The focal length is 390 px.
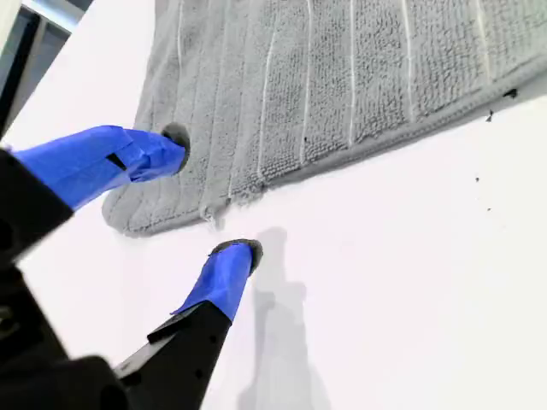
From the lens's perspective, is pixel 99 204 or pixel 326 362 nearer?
pixel 326 362

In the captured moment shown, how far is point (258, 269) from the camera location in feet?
0.566

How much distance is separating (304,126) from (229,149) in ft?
0.181

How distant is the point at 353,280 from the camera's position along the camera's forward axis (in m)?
0.138

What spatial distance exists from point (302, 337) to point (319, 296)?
0.055 feet

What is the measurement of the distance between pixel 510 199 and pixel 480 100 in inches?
1.30

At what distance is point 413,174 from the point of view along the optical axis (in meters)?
0.133

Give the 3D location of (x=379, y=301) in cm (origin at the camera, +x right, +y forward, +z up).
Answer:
(3.4, 12.9, -3.2)

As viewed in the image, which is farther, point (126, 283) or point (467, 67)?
point (126, 283)

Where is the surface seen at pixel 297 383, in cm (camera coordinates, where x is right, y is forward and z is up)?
(0.8, 14.2, -6.5)

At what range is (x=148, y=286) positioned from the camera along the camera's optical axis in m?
0.230

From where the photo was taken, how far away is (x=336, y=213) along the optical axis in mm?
152

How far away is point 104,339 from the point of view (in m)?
0.245

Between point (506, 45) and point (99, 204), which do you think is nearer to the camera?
point (506, 45)

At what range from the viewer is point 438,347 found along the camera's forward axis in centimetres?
11.2

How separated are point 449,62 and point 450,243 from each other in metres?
0.061

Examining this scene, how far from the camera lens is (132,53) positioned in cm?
39.2

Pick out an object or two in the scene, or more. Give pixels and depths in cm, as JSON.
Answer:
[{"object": "towel", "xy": [343, 77], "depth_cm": 16.5}]
